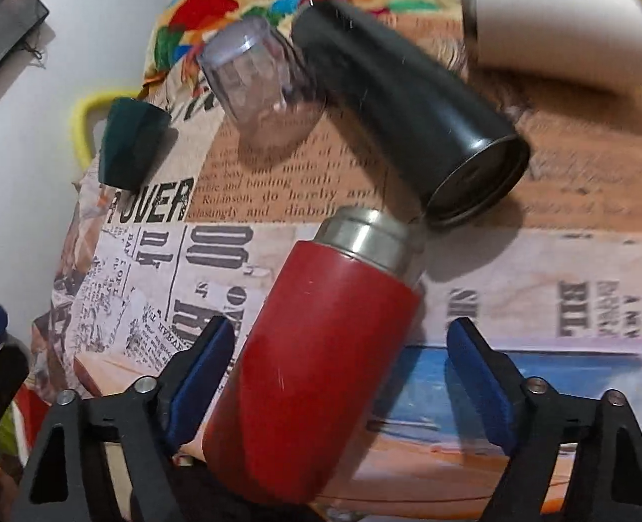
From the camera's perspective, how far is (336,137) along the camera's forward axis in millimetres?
199

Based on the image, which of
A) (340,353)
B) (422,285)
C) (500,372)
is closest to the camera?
(500,372)

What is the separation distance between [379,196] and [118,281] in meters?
0.245

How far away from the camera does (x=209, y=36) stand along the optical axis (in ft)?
1.312

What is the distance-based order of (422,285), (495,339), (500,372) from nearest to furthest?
(500,372) → (495,339) → (422,285)

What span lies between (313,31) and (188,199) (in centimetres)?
16.3

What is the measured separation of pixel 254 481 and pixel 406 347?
93mm

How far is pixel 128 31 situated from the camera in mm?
1009

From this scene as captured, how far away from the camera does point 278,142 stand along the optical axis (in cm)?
21.2

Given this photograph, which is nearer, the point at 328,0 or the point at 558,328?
the point at 558,328

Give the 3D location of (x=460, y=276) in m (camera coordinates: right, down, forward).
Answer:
(0.069, 0.009, 0.143)

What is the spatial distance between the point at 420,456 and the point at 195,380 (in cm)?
11.0

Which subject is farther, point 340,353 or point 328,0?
point 328,0

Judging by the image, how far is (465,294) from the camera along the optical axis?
0.139 m

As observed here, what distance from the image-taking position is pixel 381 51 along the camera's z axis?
5.18 inches

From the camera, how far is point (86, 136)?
0.949 m

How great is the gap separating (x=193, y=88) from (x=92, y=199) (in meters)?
0.267

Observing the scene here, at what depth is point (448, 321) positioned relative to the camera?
0.454 feet

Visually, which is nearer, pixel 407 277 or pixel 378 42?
pixel 407 277

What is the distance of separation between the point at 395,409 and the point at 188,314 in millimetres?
146

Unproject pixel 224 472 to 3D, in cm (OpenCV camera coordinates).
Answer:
(-4.0, 8.6, 10.0)

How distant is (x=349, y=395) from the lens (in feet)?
0.335

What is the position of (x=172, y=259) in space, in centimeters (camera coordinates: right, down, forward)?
(-11.6, 0.0, 22.3)
